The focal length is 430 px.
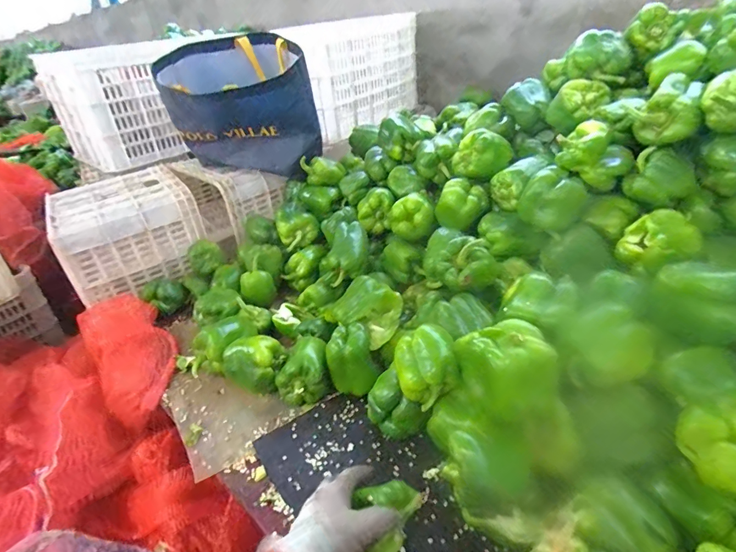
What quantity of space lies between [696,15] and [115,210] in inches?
47.99

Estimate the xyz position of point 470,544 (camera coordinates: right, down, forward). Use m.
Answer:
(0.114, 0.300, 0.479)

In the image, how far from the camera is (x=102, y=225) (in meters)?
0.933

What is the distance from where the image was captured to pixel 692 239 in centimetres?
58.6

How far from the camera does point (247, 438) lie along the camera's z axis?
63.8cm

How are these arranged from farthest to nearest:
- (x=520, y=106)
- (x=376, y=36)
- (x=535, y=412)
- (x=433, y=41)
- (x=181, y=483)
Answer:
(x=433, y=41), (x=376, y=36), (x=520, y=106), (x=181, y=483), (x=535, y=412)

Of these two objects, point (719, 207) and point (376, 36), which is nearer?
point (719, 207)

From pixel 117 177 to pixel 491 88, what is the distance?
43.91 inches

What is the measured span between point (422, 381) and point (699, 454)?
0.276 meters

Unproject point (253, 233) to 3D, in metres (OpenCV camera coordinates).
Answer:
(-0.278, -0.102, 1.037)

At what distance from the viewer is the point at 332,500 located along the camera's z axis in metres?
0.429

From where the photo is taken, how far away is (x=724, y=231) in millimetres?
636

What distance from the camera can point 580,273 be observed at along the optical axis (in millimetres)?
681

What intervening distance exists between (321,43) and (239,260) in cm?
57.0

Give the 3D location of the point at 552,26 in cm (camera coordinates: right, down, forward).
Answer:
(49.8, -67.5, 115.8)

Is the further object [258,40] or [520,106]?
[258,40]

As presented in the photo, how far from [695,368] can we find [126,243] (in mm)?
1044

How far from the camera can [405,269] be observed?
84.2cm

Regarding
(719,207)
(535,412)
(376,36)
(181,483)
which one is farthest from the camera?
(376,36)

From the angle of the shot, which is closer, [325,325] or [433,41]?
[325,325]

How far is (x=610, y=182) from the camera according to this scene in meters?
0.672

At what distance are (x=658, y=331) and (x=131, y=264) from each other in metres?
1.004

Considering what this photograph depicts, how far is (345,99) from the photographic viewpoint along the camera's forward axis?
119.1cm
